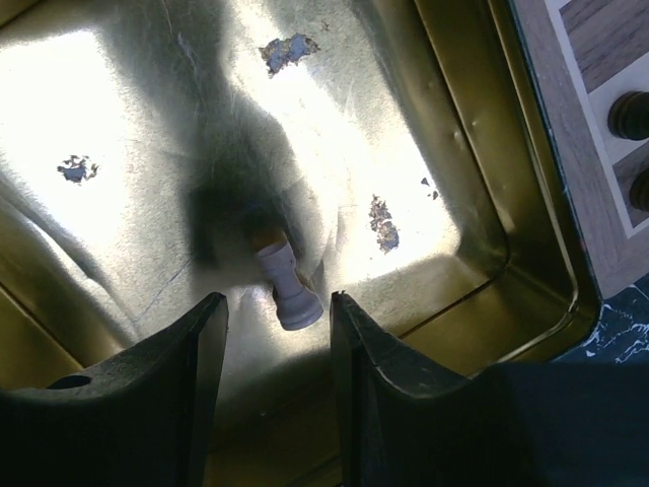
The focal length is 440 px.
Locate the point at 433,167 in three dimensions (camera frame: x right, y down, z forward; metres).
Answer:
(0.041, -0.028, 0.168)

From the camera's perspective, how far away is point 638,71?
0.495 feet

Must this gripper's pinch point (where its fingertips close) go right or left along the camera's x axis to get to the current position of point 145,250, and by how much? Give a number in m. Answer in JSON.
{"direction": "left", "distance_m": 0.048}

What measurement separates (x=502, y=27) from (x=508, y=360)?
10.6 cm

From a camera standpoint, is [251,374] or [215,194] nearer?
[215,194]

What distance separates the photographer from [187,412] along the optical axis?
91mm

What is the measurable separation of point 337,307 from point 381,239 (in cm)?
5.8

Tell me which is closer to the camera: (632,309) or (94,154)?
(94,154)

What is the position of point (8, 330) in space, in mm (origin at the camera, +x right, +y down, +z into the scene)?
(-104, 28, 137)

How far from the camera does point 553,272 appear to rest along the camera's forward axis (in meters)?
0.15

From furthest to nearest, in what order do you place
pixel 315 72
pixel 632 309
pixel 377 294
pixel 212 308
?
pixel 632 309
pixel 377 294
pixel 315 72
pixel 212 308

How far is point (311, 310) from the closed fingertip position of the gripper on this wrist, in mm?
22

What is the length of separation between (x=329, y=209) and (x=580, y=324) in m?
0.09

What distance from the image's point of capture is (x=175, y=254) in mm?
158

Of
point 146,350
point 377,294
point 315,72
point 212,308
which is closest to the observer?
point 146,350

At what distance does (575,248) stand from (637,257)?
65 mm

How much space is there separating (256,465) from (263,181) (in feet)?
0.36

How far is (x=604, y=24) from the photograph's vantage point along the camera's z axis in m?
0.14

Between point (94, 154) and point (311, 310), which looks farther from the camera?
point (311, 310)

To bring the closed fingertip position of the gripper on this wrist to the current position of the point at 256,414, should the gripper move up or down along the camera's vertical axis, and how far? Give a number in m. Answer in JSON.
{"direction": "down", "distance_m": 0.056}

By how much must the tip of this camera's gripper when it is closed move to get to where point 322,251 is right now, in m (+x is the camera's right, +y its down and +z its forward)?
(0.016, -0.016, 0.023)

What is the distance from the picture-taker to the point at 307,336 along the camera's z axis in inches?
7.24

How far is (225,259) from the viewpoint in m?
0.16

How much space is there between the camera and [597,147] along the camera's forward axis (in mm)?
158

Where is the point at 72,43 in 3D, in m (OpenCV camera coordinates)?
(-0.076, -0.060, 0.127)

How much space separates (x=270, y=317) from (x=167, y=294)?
0.04 meters

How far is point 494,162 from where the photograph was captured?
162mm
